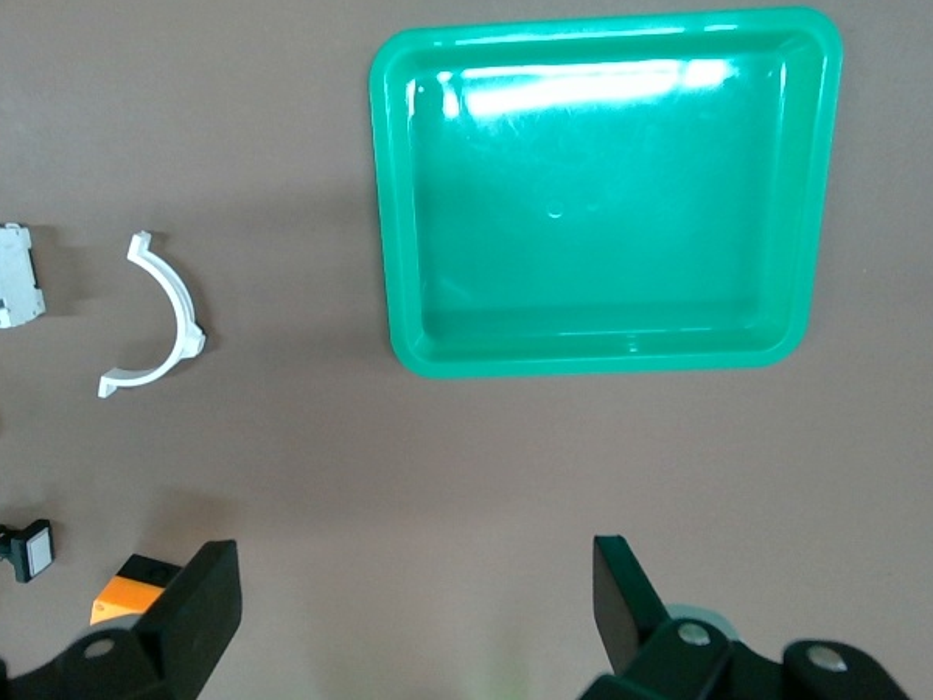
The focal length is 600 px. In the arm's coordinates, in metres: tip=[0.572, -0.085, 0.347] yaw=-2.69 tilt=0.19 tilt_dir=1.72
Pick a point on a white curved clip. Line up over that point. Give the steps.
White curved clip: pixel (192, 338)
Spot straight below the gripper: (461, 278)
Offset right in the picture ≈ -0.227 m
Offset up in the picture ≈ -0.046 m
Picture right, in the arm's axes = (cos(yaw), sin(yaw)) = (cos(-2.69), sin(-2.69)) = (-0.900, -0.436)
Picture up, in the arm's axes = (-sin(yaw), cos(yaw)) = (0.436, -0.900)
Move = offset right * picture right + offset up * picture up = -0.227 * (-0.900, -0.436) + (-0.046) * (0.436, -0.900) = (0.184, 0.140) m
Target = tip + move = (0.572, -0.085) + (0.184, 0.140) = (0.756, 0.055) m
Length of the move = sqrt(0.184^2 + 0.140^2) = 0.231 m
Lined up before moving (within 0.02 m)? 0.231 >= 0.02, so no
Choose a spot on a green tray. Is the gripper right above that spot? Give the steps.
Green tray: pixel (602, 185)
Spot straight below the gripper: (461, 278)
Offset right in the picture ≈ 0.111 m
Offset up in the picture ≈ 0.074 m
Picture right, in the arm's axes = (cos(yaw), sin(yaw)) = (cos(-2.69), sin(-2.69)) = (-0.900, -0.436)
Picture up, in the arm's axes = (-sin(yaw), cos(yaw)) = (0.436, -0.900)
Move = offset right * picture right + offset up * picture up = 0.111 * (-0.900, -0.436) + 0.074 * (0.436, -0.900) = (-0.068, -0.115) m
Target = tip + move = (0.572, -0.085) + (-0.068, -0.115) = (0.504, -0.200) m
Length of the move = sqrt((-0.068)^2 + (-0.115)^2) = 0.134 m
Lined up (within 0.02 m)? 0.134 >= 0.02, so no
